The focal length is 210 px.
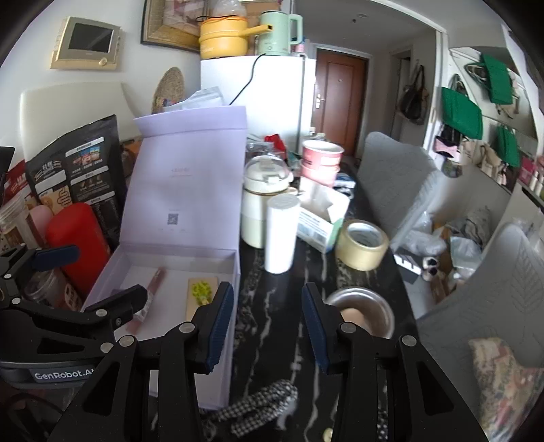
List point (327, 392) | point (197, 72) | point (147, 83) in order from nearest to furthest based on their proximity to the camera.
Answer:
point (327, 392)
point (147, 83)
point (197, 72)

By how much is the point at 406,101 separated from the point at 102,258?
7.561 feet

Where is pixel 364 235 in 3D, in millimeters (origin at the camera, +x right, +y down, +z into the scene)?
(200, 6, 397)

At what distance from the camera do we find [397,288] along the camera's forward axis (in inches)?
12.86

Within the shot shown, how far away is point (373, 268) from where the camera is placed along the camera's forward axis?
36.6 centimetres

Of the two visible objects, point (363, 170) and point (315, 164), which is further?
point (363, 170)

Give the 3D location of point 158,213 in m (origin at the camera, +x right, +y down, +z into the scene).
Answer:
(-0.181, -0.032, 0.317)

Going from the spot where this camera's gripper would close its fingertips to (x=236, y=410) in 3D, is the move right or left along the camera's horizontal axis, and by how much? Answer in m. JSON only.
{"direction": "left", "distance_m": 0.034}

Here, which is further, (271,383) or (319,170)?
(319,170)

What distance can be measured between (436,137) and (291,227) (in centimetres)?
173.0

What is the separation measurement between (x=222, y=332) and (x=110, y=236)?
0.368m

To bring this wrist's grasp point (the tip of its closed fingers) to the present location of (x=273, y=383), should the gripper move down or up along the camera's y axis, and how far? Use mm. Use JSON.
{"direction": "down", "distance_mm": 148}

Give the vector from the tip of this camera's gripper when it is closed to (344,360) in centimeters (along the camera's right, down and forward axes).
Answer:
(2.8, 1.2, -6.5)

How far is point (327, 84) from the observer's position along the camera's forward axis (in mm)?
2777

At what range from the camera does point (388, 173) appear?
56.4 centimetres

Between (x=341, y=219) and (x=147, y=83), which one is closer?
(x=341, y=219)

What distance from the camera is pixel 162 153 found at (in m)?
0.340

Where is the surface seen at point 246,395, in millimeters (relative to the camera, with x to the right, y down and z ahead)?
(-25, 195, 194)

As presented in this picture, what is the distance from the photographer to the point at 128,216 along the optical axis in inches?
12.36

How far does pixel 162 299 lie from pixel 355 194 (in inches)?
23.42

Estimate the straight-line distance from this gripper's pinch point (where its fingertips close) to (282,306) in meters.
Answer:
0.190

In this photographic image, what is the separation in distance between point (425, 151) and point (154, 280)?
2.425ft

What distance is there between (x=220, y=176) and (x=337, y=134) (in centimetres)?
362.3

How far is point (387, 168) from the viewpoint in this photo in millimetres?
572

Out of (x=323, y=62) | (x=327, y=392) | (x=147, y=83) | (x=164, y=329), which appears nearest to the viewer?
(x=327, y=392)

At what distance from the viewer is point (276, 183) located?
314 millimetres

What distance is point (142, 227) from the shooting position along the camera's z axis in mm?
311
